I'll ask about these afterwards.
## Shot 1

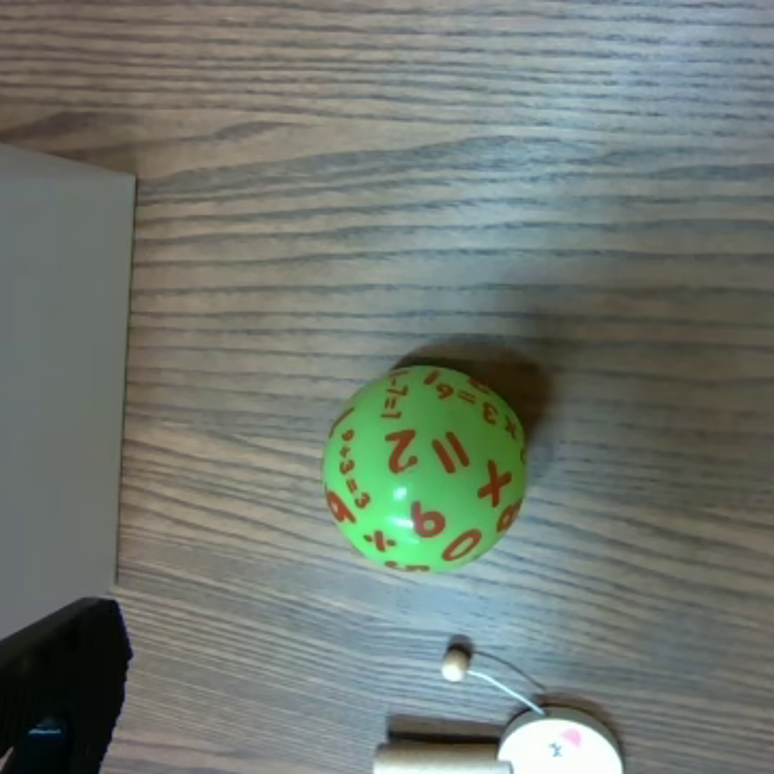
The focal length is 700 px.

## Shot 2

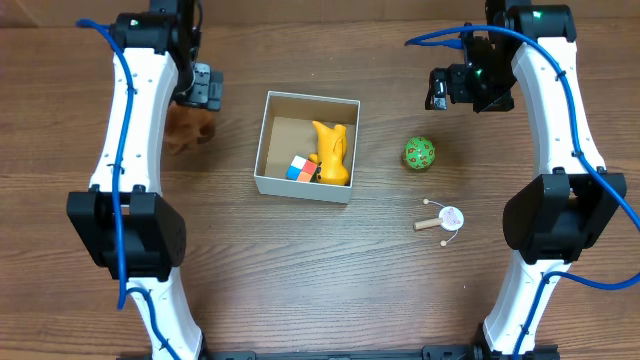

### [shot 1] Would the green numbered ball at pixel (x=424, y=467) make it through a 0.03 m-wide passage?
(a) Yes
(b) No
(b) No

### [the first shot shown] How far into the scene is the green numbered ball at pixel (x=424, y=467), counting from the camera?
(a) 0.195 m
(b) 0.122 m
(a) 0.195 m

